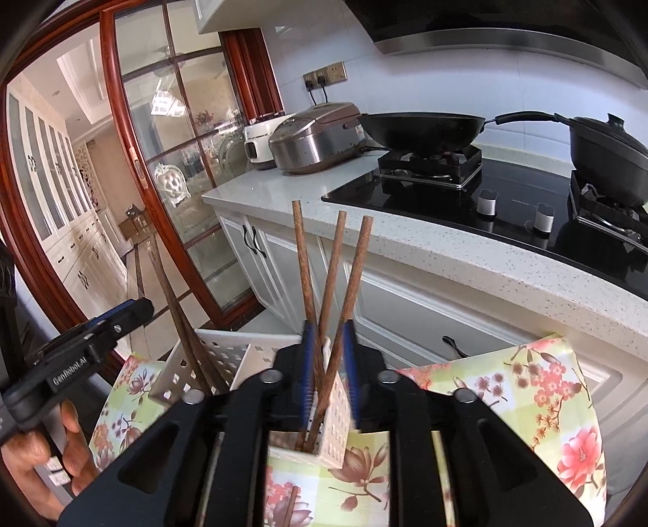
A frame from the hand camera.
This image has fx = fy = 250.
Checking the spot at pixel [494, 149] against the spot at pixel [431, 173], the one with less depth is the spot at pixel [431, 173].
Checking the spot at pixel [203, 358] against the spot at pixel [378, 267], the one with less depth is the spot at pixel [203, 358].
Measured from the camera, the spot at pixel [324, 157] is 745mm away.
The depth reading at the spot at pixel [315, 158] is 740mm.
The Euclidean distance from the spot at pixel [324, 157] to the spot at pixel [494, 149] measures 553mm.
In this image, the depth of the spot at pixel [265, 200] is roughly 660mm.
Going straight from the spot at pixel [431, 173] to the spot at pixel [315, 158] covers 397mm.
